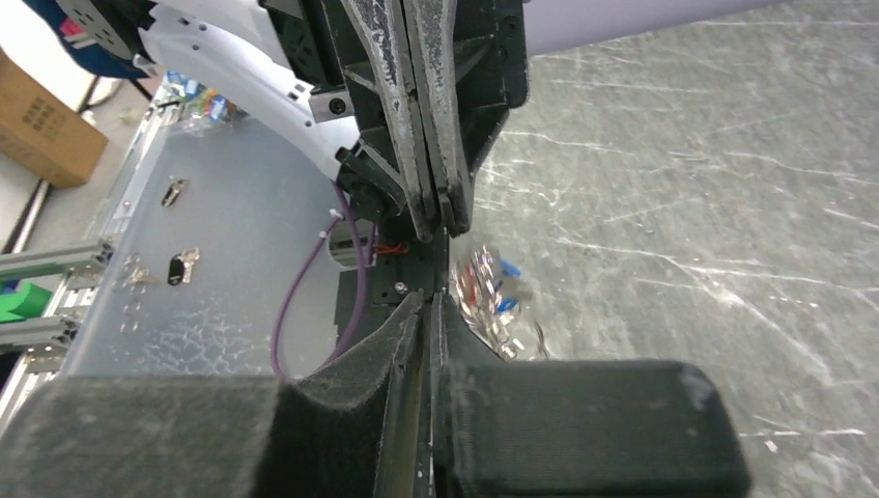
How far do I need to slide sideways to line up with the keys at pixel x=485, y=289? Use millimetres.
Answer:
44 to the right
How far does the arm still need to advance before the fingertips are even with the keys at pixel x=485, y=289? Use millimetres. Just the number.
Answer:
185
